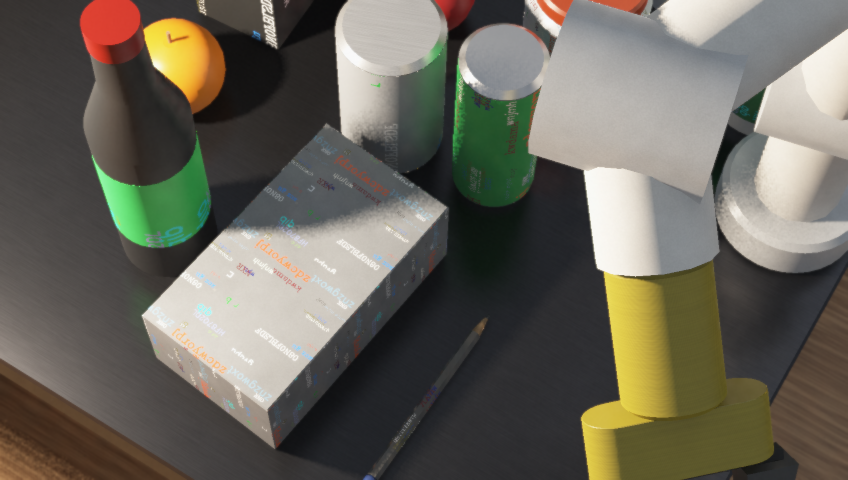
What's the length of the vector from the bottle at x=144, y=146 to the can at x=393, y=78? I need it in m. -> Roughly 0.154 m.
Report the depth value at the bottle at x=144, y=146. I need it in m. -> Roughly 0.852 m.
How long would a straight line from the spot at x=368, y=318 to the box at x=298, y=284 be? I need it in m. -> Roughly 0.049 m.
